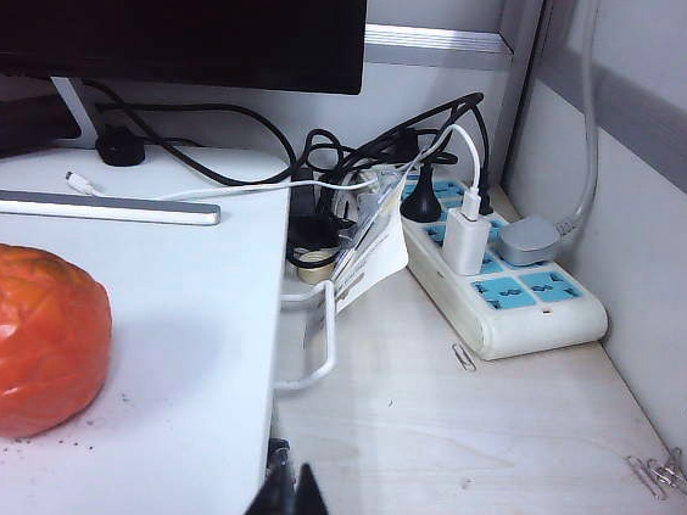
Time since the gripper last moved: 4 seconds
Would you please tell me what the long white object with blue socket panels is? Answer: A power strip
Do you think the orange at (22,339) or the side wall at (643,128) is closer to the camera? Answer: the orange
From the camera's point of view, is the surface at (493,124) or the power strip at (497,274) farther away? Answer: the surface at (493,124)
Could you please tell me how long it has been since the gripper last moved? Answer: 4 seconds
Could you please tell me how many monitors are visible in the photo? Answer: There is one monitor visible.
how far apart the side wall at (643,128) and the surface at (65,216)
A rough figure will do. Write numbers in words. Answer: sixteen inches
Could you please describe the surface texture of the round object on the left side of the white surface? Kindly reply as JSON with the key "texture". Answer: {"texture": "shiny and wrinkled"}
